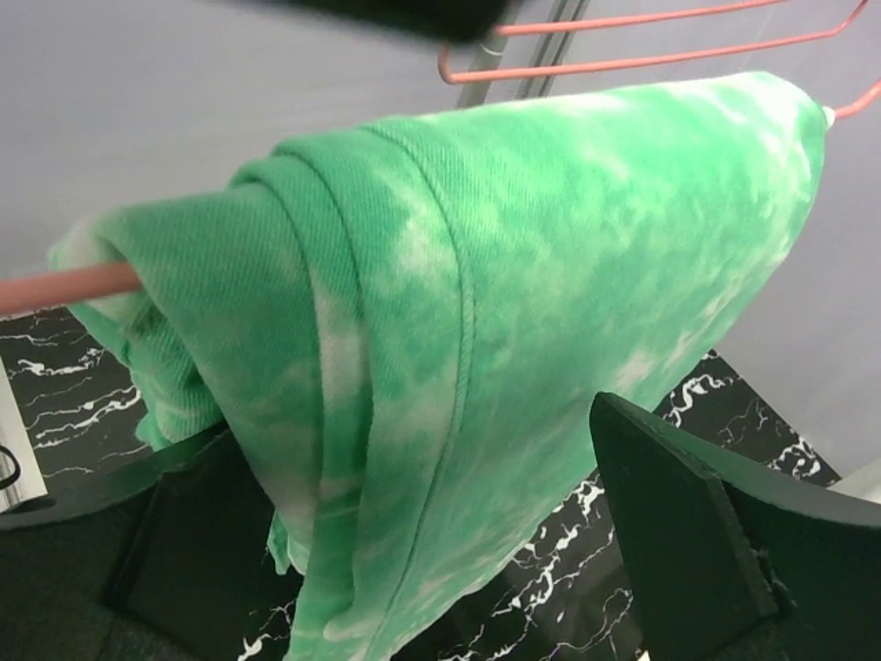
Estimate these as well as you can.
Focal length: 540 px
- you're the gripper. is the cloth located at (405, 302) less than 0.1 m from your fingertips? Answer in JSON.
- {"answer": true}
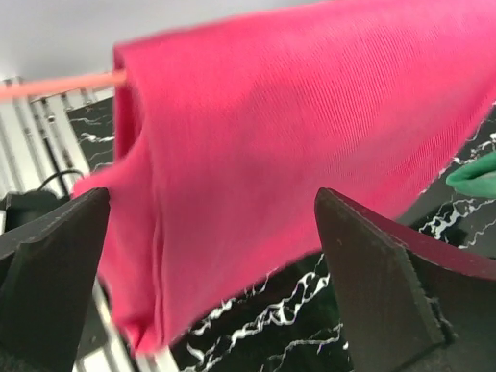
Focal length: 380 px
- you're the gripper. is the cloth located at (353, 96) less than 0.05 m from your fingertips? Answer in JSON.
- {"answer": false}
